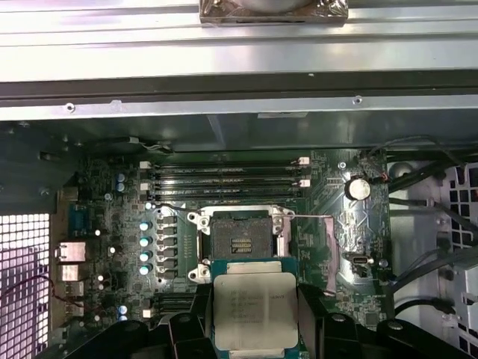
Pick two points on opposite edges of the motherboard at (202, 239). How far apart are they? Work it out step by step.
True size ≈ 30.2 cm
Endpoints: (62, 240), (389, 239)
Size in pixels = √((389 - 62)² + (240 - 239)²) = 327 px
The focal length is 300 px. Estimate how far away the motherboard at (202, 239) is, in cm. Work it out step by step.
Depth = focal length × true size / size in pixels = 300 × 30.2 / 327 = 27.7 cm
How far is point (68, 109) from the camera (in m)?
0.142
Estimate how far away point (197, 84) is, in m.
0.141
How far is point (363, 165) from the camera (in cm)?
28.7
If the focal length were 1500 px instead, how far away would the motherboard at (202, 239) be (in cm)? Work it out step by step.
Depth = focal length × true size / size in pixels = 1500 × 30.2 / 327 = 138.5 cm
